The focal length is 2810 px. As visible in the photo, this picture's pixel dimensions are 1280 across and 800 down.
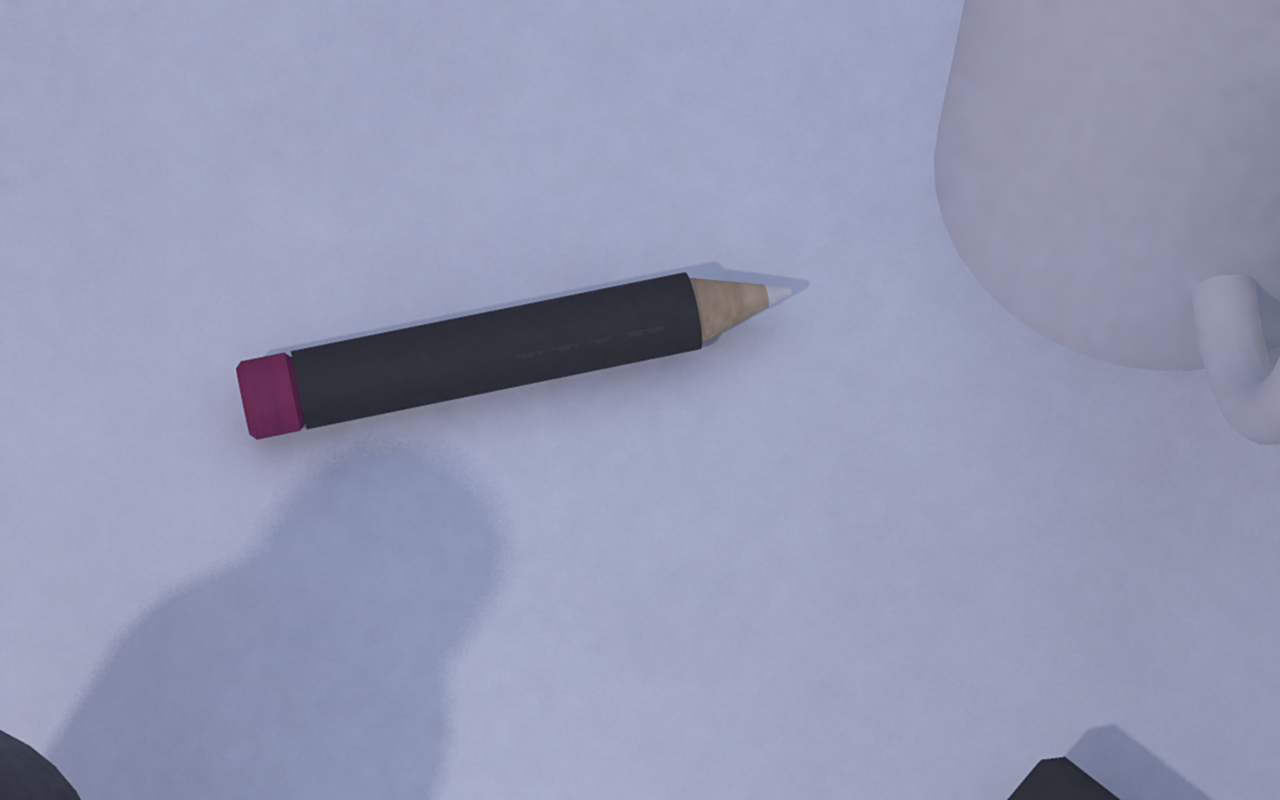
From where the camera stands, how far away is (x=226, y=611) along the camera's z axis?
0.442 m

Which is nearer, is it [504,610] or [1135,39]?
[1135,39]

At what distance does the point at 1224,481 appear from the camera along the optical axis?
45.5cm

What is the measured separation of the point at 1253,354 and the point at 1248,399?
0.063ft

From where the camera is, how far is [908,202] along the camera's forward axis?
18.80 inches

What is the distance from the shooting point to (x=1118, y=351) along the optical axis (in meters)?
0.460

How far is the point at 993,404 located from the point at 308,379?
0.111 metres

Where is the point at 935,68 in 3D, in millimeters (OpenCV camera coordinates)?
(51, -58, 490)

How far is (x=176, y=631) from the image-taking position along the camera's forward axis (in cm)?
44.0

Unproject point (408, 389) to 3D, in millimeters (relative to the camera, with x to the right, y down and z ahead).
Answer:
(-37, -2, 449)

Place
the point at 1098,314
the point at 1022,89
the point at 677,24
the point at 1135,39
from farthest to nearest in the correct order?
the point at 677,24
the point at 1098,314
the point at 1022,89
the point at 1135,39

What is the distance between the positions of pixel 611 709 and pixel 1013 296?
9.7 centimetres

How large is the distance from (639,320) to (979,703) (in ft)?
0.267

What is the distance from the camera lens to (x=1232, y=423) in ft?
1.387

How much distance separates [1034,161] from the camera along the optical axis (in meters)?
0.430

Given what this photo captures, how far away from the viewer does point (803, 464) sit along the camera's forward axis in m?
0.455

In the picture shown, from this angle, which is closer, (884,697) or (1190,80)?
(1190,80)
